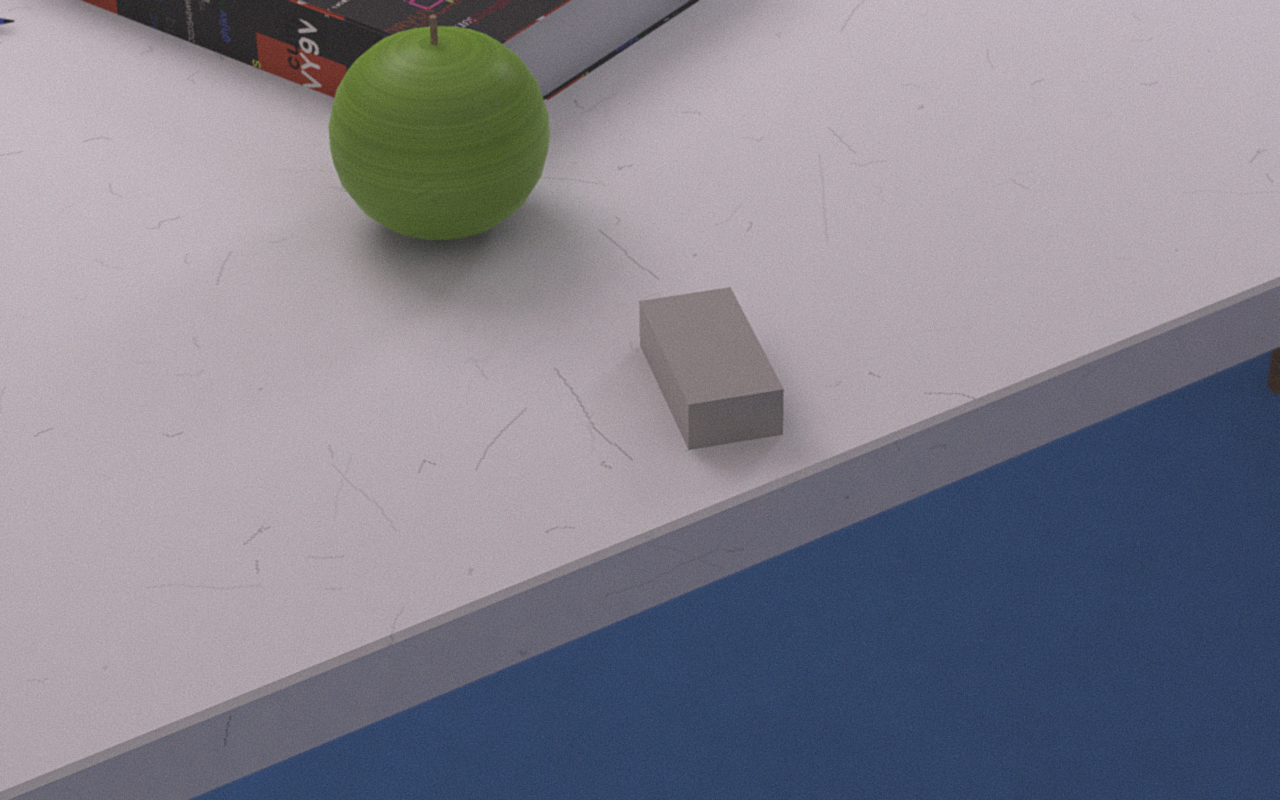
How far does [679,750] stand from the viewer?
2300 mm

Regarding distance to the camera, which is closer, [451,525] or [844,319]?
[451,525]

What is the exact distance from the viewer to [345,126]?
3.525ft

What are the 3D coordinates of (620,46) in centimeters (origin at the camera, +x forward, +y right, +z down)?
(121.5, -0.7, -13.4)

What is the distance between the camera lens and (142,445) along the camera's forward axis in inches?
39.74

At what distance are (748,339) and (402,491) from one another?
0.123 m

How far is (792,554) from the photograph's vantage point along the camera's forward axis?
8.154ft

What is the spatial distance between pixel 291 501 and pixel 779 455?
15.2cm

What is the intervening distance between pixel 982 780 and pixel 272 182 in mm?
1240

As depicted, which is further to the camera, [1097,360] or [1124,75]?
[1124,75]

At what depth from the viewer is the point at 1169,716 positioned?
7.625ft

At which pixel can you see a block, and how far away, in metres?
[711, 368], 1.010 metres

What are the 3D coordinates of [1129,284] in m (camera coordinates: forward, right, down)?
(1.078, 0.164, -0.039)

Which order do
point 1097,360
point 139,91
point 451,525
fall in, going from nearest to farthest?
1. point 451,525
2. point 1097,360
3. point 139,91

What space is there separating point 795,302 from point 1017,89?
0.545ft

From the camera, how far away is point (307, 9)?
117.3 cm

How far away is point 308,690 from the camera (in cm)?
92.1

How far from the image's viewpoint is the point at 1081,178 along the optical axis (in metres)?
1.134
